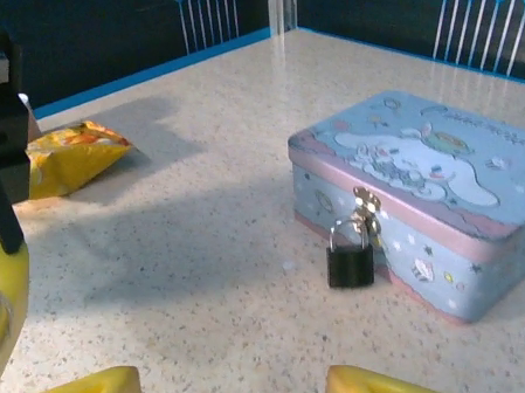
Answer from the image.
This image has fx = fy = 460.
Going by the picture alone, is the pale blue tin at x=446, y=186 up or down from the padlock? One word.
up
Does steering the gripper right carry it toward the pale blue tin at x=446, y=186? (Y/N)
Y
Horizontally in the photo, is the path from the padlock to the pale blue tin at x=446, y=186 to the right or to the left?
right
